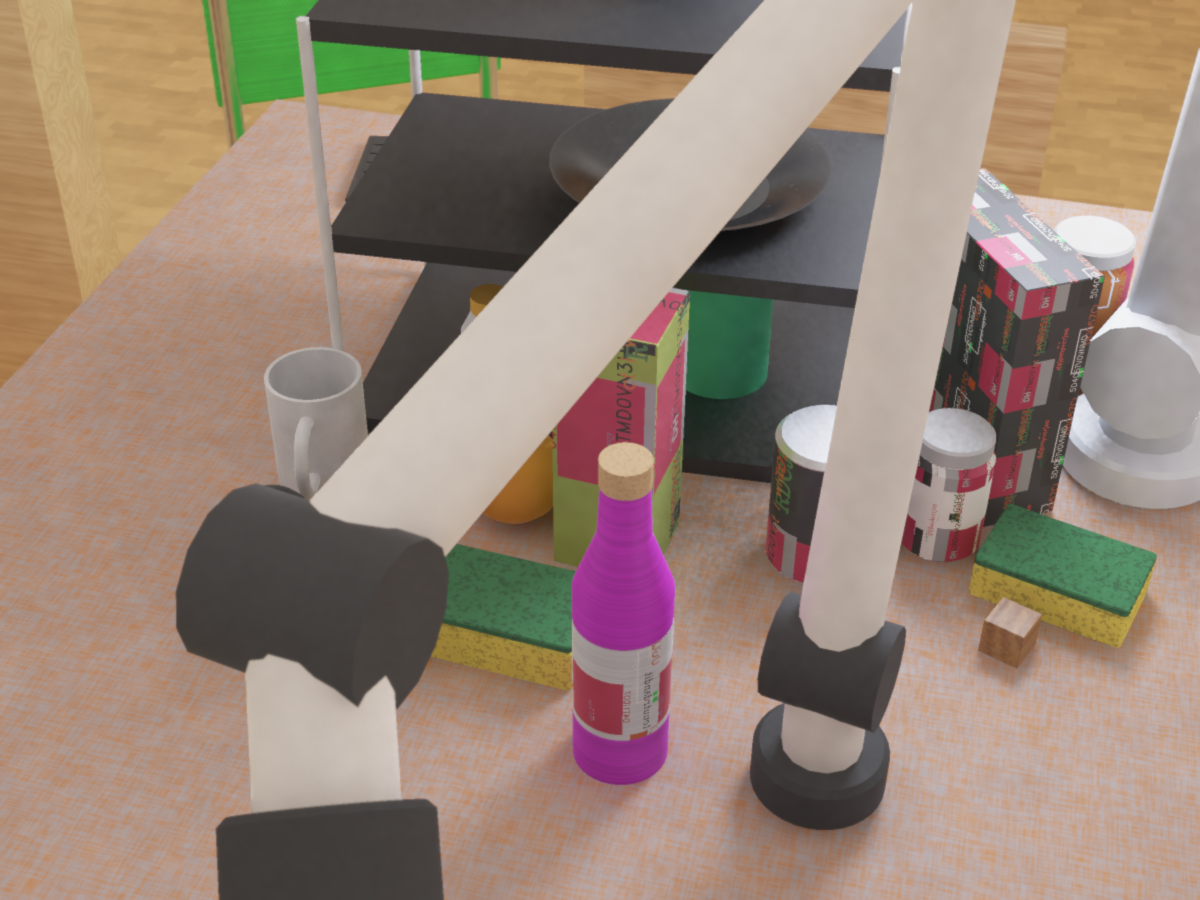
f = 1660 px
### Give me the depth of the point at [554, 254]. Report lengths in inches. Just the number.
24.3

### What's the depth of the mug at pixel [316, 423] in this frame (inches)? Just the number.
47.1

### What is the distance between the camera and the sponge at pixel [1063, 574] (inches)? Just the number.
44.5

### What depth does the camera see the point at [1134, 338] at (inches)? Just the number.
46.2

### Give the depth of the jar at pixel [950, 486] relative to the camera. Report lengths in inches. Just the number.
45.0

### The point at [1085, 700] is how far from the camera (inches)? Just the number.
42.7

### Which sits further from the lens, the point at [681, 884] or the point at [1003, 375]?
point at [1003, 375]

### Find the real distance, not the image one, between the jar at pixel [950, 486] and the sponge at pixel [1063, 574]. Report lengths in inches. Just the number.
3.8

